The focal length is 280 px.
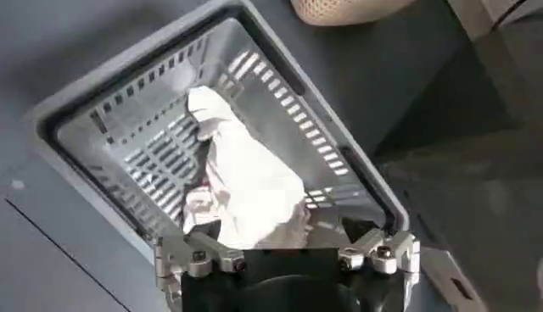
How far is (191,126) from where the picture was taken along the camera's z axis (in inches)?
16.09

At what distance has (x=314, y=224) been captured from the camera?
441mm

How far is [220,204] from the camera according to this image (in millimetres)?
391

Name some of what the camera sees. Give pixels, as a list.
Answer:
- basket (104,83)
- crumpled white cloth (247,183)

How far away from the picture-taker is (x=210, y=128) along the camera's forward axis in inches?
15.68
